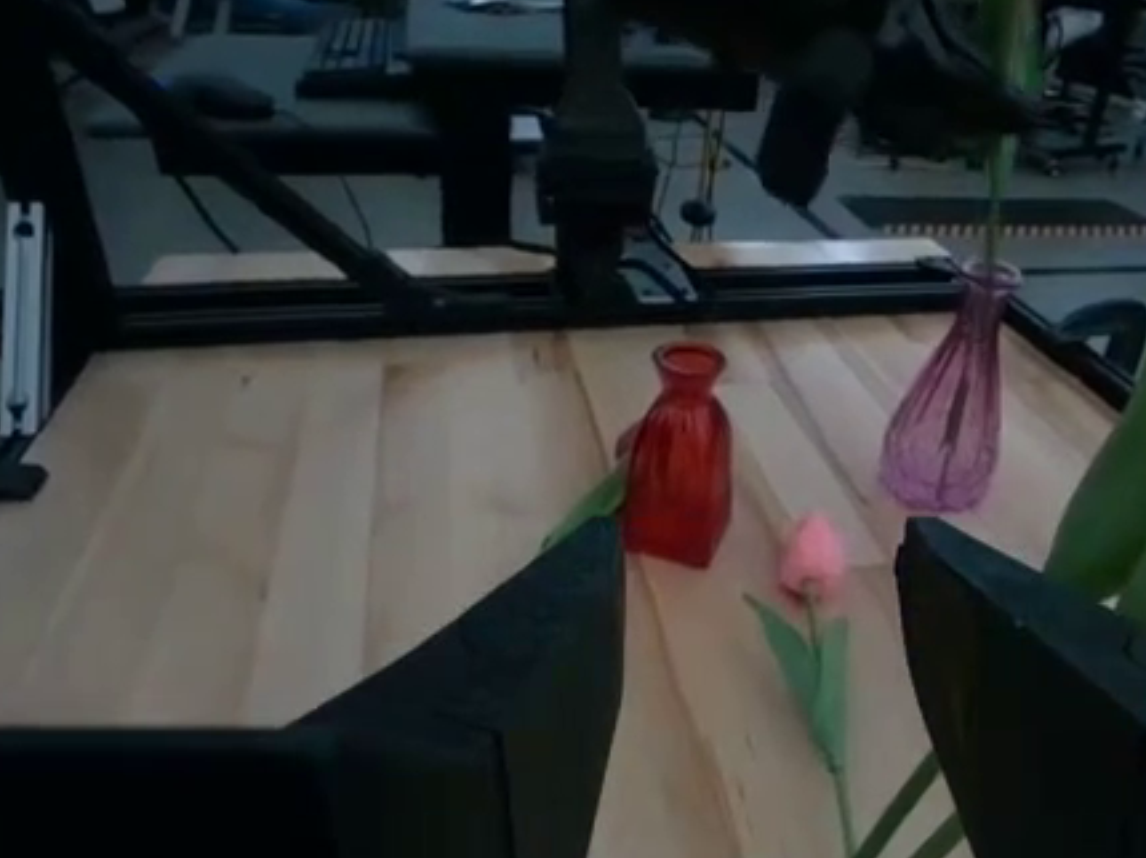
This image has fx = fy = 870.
To carry the purple vase at (942, 430) over to the red vase at (675, 510), should the arm head toward the right side of the frame?
(1) yes
(2) no
Answer: (2)
In the camera image, the purple vase at (942, 430) is absent from which side of the red vase at (675, 510): left or right?
(1) left
(2) right
Answer: (1)
